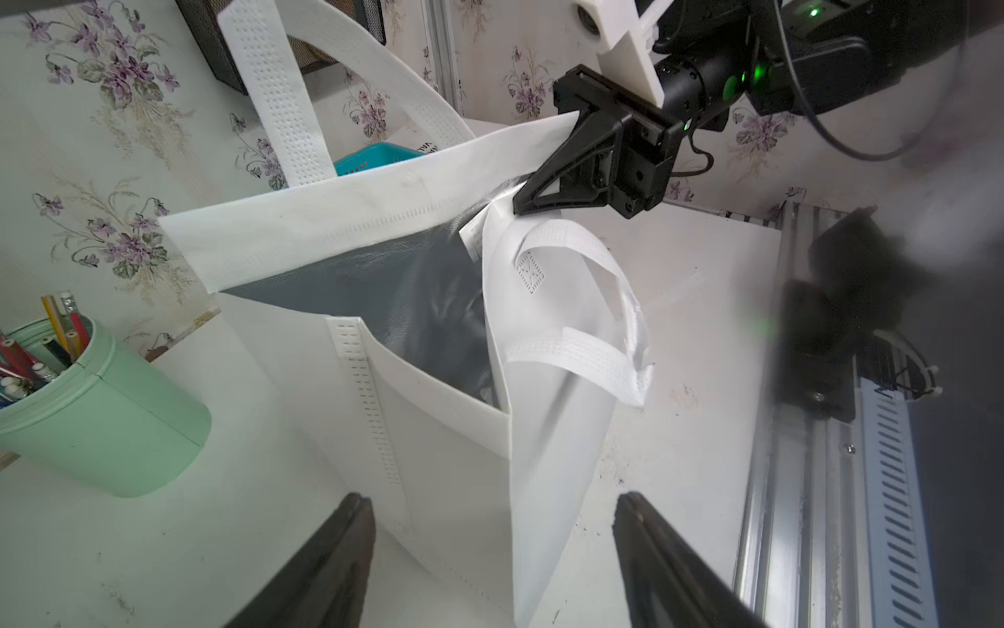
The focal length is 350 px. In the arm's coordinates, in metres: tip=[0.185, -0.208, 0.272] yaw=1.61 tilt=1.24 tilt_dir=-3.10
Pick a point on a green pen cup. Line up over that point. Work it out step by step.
Green pen cup: pixel (113, 426)
Where the gripper would land: (504, 619)
Error right in the image ≈ -0.350 m
Error up in the image ≈ 0.122 m
Image right, in the arm's axes = (cos(yaw), sin(yaw)) = (cos(1.61), sin(1.61)) = (-0.039, 0.999)
Image up, in the arm's axes = (-sin(yaw), cos(yaw)) = (-0.999, -0.039)
Move = error right × image right + error up × image up = -0.350 × (-0.039, 0.999) + 0.122 × (-0.999, -0.039) = (-0.108, -0.354) m
New position = tip + move = (0.185, -0.208) + (-0.108, -0.354) = (0.077, -0.562) m
Length of the move = √((-0.108)² + (-0.354)²) = 0.370 m
Lined up before moving (within 0.02 m)? 0.370 ≥ 0.02, so no
